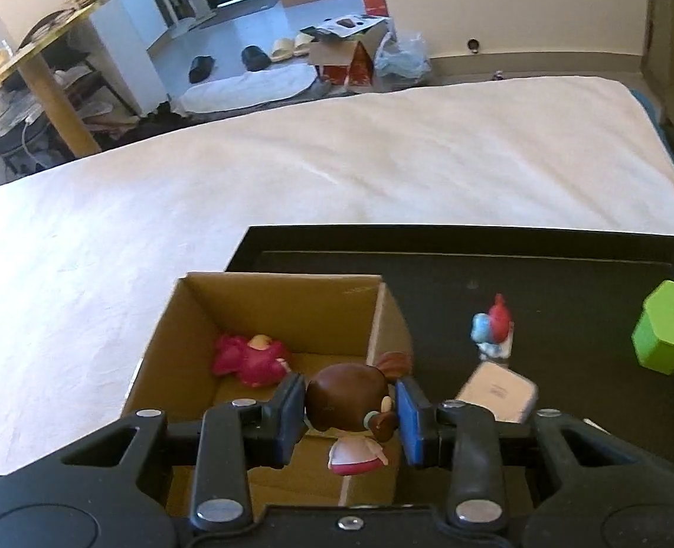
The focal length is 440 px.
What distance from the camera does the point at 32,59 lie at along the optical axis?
0.793 m

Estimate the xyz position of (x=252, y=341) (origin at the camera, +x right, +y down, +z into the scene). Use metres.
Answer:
(-0.062, 0.049, 0.315)

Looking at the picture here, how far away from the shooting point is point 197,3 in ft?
8.641

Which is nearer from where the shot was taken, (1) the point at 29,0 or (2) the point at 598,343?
(2) the point at 598,343

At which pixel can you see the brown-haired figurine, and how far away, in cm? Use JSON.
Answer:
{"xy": [350, 408], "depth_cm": 12.3}

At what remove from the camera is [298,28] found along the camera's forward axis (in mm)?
1994

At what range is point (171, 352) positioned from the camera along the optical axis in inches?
11.14

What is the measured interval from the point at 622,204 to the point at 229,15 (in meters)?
2.911

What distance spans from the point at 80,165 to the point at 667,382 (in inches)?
35.67

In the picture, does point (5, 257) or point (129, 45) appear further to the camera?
point (129, 45)

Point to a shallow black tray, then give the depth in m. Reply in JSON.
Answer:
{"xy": [456, 242], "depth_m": 0.354}

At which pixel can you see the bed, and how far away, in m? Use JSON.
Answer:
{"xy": [278, 172], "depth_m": 0.507}

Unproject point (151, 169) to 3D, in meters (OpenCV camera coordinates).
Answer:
(-0.278, -0.156, 0.607)

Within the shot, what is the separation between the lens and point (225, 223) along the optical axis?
0.475 metres

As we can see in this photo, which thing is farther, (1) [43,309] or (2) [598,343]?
(1) [43,309]

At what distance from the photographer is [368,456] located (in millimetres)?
124

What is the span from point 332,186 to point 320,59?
1.113 m

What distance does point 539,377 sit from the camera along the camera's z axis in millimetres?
279

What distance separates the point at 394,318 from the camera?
0.254 m

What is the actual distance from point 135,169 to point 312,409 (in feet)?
2.030
